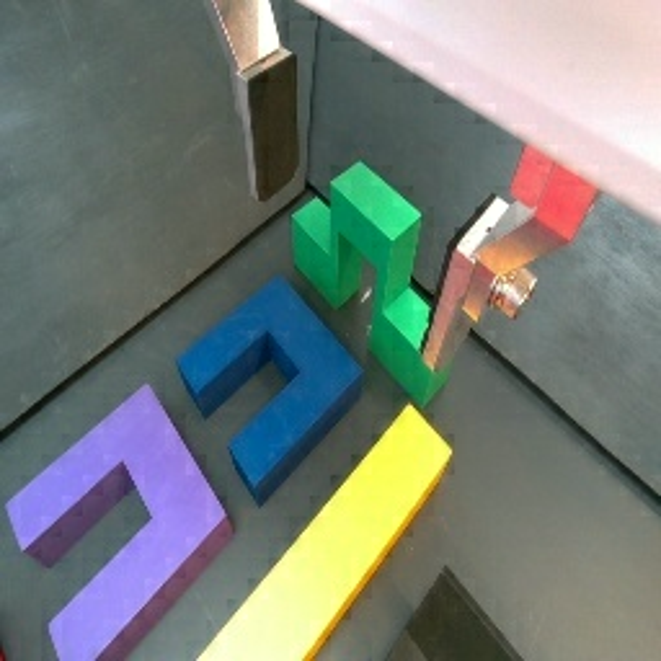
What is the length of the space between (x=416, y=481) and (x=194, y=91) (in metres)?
0.31

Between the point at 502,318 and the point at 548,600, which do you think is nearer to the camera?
the point at 548,600

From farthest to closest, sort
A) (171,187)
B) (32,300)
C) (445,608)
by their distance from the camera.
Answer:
(171,187)
(32,300)
(445,608)

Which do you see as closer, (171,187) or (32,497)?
(32,497)

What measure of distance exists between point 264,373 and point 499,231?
0.25 m

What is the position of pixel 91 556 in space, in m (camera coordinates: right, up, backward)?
(-0.153, -0.111, -0.265)

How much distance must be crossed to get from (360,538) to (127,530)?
0.16m

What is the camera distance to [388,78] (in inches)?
15.24

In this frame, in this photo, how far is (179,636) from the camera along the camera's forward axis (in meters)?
0.24

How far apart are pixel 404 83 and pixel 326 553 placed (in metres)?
0.32

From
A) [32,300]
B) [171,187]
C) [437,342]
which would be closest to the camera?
[437,342]

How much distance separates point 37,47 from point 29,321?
0.497 ft

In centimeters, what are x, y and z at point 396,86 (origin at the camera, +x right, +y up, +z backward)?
(7.0, 17.6, -38.3)

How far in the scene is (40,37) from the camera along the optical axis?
29.5 cm

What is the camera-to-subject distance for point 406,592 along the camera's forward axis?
25.7 centimetres

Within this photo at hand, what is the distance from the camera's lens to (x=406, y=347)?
0.982 ft

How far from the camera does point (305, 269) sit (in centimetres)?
37.4

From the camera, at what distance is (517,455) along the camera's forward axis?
0.984 ft

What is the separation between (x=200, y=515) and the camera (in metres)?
0.25

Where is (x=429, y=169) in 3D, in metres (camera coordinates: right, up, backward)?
(0.097, 0.112, -0.366)

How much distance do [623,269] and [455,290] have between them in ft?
0.81

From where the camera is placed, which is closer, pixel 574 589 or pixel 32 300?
pixel 574 589

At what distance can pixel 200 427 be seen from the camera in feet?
1.01
